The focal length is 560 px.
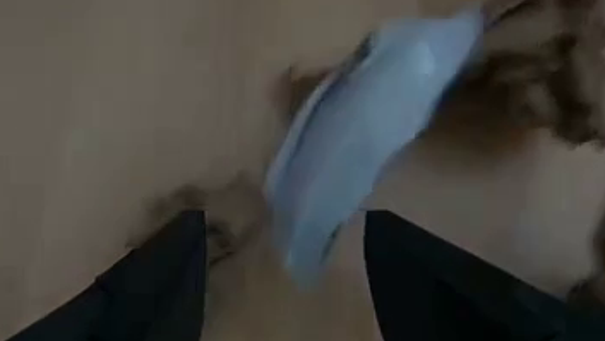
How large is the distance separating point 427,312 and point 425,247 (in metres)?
0.01

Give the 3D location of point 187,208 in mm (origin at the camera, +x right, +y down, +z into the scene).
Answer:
(-28, 9, 135)

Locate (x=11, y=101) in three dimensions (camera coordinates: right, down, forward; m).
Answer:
(-0.073, -0.017, 0.132)

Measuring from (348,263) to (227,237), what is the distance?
31 mm

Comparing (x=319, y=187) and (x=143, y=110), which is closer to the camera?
(x=319, y=187)

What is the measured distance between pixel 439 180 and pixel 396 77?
0.147 ft

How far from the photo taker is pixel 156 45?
0.14 meters

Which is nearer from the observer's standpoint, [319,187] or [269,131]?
[319,187]

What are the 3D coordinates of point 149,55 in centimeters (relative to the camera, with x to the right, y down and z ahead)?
(-4.0, -3.0, 13.9)

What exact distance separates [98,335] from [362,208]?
0.299ft

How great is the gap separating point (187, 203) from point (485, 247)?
76mm

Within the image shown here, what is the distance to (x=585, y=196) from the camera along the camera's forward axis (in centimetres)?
15.3

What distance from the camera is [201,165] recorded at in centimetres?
13.7

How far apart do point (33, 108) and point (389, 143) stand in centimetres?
8.7

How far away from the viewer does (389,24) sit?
0.499ft

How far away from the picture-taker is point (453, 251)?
9.1 centimetres

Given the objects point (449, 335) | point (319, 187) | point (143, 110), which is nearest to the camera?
point (449, 335)

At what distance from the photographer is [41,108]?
133 mm

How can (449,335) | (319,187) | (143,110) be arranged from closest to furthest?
(449,335)
(319,187)
(143,110)

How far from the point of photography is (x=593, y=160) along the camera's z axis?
6.12 inches

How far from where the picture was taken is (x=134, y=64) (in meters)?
0.14

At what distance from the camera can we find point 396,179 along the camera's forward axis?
0.14 meters
